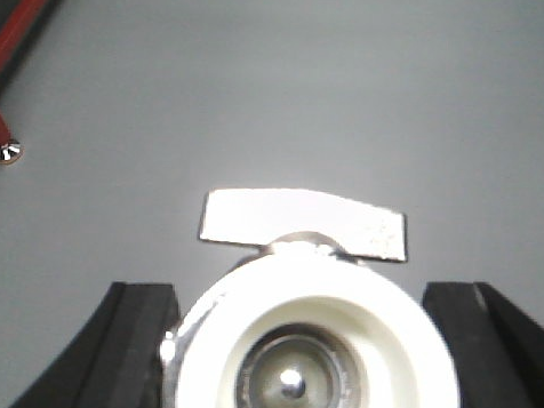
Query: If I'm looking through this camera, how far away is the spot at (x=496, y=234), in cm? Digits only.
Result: 134.9
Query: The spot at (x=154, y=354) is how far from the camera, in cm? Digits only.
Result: 10.6
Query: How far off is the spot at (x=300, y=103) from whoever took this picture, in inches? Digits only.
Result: 64.0
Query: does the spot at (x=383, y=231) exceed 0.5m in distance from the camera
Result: No.
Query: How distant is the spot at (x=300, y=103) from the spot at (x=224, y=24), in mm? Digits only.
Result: 442
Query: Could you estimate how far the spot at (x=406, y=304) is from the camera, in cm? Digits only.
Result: 11.1
